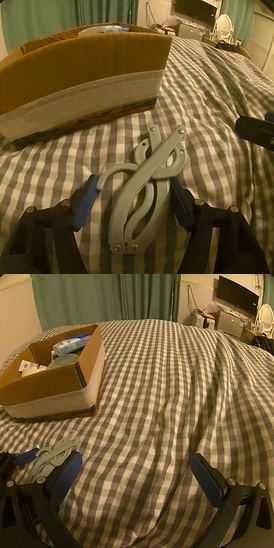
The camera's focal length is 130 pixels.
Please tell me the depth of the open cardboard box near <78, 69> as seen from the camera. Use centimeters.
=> 8.9 cm
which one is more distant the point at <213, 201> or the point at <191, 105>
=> the point at <191, 105>
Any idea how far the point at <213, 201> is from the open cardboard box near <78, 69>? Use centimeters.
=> 16.8 cm
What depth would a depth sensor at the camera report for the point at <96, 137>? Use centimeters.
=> 14.5 cm
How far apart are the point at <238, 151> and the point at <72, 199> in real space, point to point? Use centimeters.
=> 19.0 cm
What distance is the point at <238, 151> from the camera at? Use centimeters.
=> 13.2 cm
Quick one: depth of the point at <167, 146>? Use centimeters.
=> 11.9 cm
